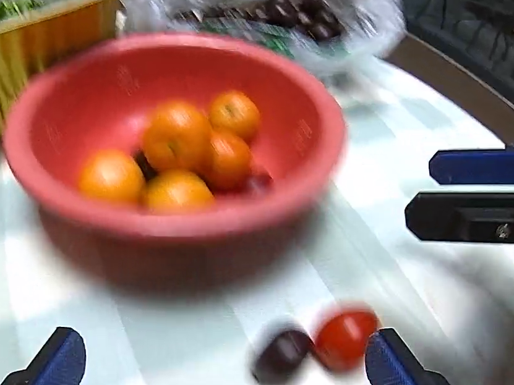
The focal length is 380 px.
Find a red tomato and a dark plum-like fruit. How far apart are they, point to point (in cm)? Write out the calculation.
Red tomato: at (345, 338), depth ≈ 15.8 cm
Dark plum-like fruit: at (282, 355), depth ≈ 15.4 cm
Gap across the image ≈ 3.0 cm
Depth gap = 15.8 − 15.4 = 0.4 cm
Total distance = √(gap across the image² + depth gap²) = √(3.0² + 0.4²) = 3.0 cm
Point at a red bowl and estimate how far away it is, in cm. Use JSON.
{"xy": [87, 216], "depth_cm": 14.7}
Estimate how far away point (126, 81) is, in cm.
26.4
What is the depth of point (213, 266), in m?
0.206
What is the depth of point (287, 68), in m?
0.249
